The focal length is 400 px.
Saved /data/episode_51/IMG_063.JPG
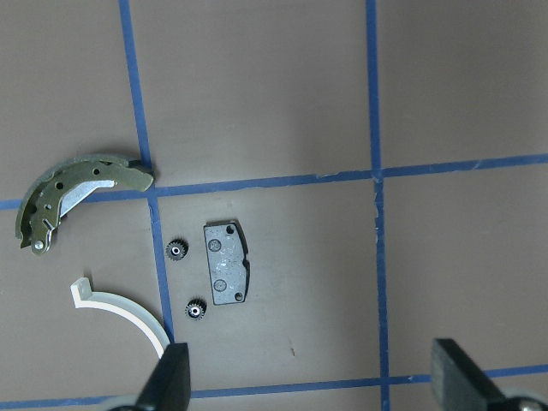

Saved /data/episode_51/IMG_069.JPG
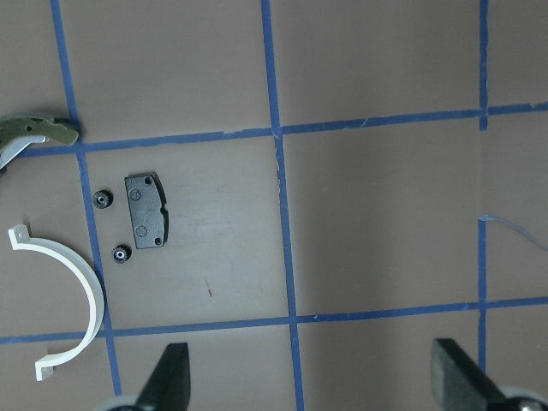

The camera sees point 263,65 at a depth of 0.458 meters.
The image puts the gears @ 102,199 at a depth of 0.482 meters.
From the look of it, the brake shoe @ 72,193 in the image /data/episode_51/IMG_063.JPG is 0.408 meters from the camera.
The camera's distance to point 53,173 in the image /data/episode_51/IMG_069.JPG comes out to 0.483 meters.
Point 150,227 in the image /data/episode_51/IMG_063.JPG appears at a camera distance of 0.428 meters.
